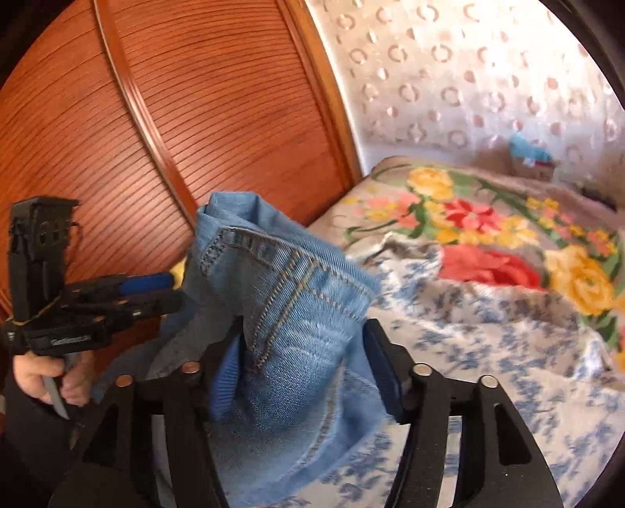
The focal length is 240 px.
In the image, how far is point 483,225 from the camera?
632 millimetres

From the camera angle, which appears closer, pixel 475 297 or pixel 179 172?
pixel 475 297

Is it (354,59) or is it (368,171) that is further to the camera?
(368,171)

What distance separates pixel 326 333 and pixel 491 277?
610 millimetres

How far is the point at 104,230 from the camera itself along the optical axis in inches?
19.04

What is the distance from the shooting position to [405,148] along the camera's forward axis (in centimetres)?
164.5

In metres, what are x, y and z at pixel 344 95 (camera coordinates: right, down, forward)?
(0.317, -1.342, 1.634)

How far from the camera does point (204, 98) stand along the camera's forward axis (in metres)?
0.551

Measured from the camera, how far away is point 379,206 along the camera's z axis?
827 millimetres

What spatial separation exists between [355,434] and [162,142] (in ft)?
2.364

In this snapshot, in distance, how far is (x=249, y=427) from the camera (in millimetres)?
101

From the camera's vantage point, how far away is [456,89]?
1038mm

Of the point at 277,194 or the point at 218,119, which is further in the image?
the point at 277,194

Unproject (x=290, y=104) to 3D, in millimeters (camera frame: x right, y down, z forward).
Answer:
(-56, -582, 771)

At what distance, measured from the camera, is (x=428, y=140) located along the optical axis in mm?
1460

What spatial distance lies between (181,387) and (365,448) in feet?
0.568

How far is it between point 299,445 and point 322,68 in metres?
2.049

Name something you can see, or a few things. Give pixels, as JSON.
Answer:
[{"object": "blue-and-white patterned sheet", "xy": [508, 371]}]
